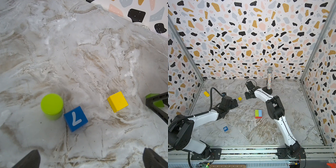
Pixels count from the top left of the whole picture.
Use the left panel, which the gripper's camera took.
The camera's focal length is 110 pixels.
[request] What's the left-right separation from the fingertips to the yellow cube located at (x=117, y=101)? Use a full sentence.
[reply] The arm's lateral step to align the jaws with the yellow cube located at (x=117, y=101) is 2.0 inches to the right.
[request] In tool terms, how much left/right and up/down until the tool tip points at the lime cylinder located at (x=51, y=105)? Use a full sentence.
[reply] Lining the jaws up with the lime cylinder located at (x=51, y=105) requires a translation of 2.1 inches to the left and 0.5 inches up.
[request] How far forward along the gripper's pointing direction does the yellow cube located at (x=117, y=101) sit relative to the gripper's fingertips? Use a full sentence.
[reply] Looking down the gripper's axis, the fingertips are behind the yellow cube located at (x=117, y=101) by 4.5 inches.
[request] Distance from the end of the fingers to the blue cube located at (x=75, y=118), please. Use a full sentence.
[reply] The separation between the fingertips and the blue cube located at (x=75, y=118) measures 3.2 inches.
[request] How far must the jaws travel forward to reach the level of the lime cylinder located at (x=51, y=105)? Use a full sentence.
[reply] The along-axis distance from the fingertips to the lime cylinder located at (x=51, y=105) works out to 2.5 inches.
